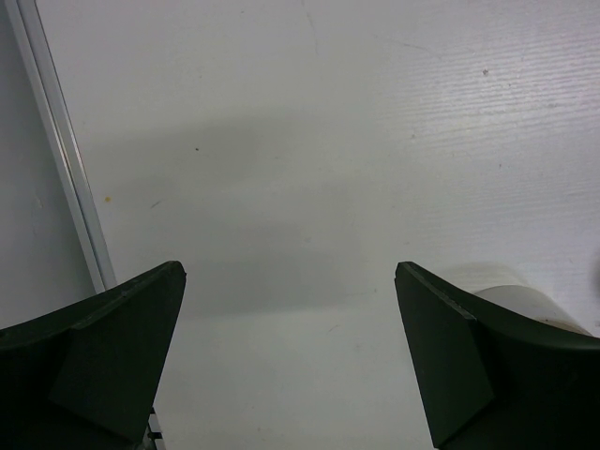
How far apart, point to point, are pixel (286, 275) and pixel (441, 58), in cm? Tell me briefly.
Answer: Roughly 17.5 centimetres.
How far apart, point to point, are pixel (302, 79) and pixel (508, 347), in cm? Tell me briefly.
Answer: Roughly 20.7 centimetres.
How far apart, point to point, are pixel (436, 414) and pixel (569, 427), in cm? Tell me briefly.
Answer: Roughly 5.4 centimetres.
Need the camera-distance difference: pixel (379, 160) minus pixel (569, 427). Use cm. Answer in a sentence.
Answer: Depth difference is 18.3 centimetres.
